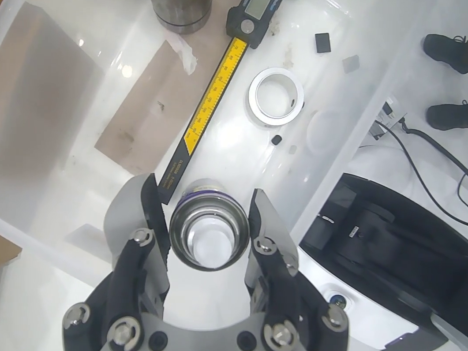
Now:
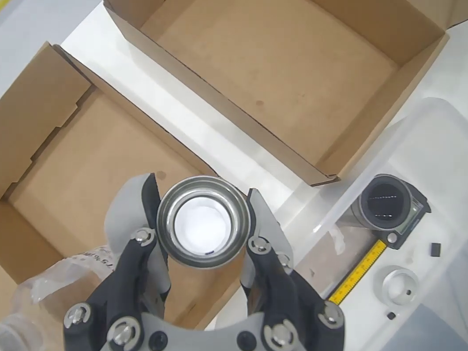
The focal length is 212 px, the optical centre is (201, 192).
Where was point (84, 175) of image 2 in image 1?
out of view
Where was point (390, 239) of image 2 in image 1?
[245, 30]
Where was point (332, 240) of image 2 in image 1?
[178, 56]
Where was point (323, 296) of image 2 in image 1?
[182, 132]
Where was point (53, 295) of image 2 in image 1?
out of view
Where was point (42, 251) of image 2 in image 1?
out of view
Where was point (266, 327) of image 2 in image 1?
on the gripper
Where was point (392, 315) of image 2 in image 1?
[278, 138]
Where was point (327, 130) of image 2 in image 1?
out of view
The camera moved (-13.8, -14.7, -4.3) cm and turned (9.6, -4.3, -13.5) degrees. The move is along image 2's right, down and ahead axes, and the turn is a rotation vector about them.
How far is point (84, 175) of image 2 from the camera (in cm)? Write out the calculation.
In image 1: out of view, so can't triangulate
Estimated depth ≈ 27.6 cm
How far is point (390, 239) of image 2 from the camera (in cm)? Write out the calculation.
In image 1: (245, 30)
Lens distortion: too large to triangulate
Estimated depth ≈ 23.0 cm
